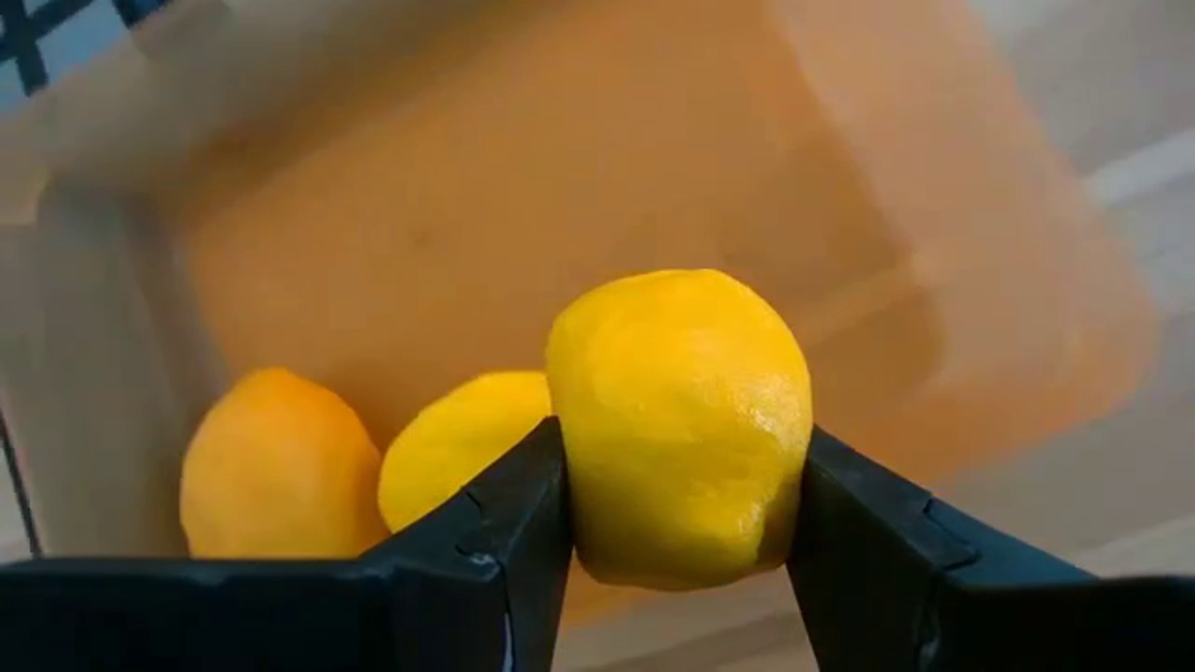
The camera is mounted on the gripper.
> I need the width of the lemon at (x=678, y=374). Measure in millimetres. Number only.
36
